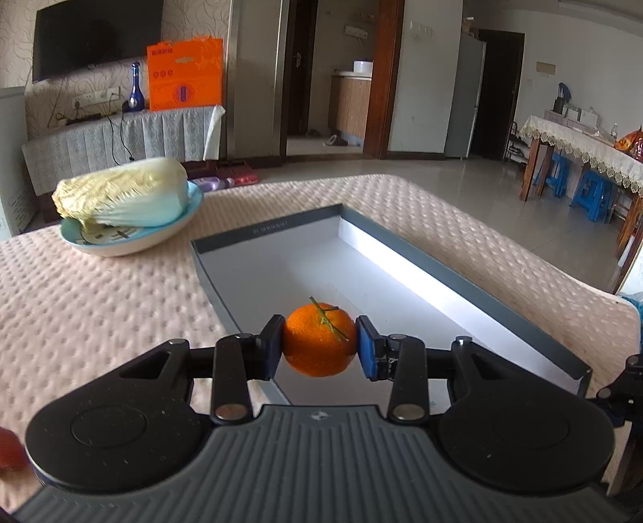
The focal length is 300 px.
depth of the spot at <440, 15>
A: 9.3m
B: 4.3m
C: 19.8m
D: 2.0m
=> D
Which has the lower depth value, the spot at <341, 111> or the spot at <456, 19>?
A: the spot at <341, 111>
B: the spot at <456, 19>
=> B
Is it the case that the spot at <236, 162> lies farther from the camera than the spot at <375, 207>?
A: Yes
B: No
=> A
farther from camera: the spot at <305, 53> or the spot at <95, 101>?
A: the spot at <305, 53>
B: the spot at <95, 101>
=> A
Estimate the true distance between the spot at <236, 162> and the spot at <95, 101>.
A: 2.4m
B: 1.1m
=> B
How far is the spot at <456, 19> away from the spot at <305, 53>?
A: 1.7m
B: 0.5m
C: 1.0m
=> A
